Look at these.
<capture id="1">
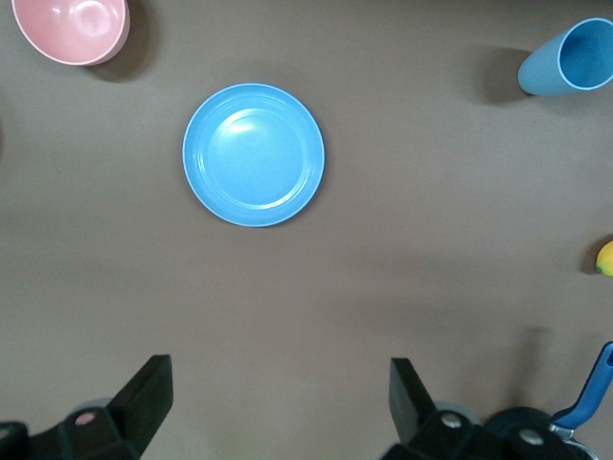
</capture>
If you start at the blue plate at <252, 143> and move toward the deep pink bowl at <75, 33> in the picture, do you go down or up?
Up.
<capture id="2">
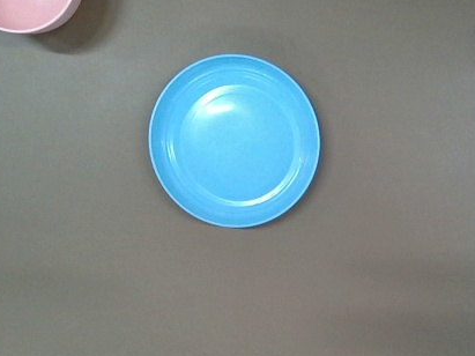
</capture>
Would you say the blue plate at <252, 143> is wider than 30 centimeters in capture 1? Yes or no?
No.
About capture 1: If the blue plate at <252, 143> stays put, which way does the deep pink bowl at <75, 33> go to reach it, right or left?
Right.
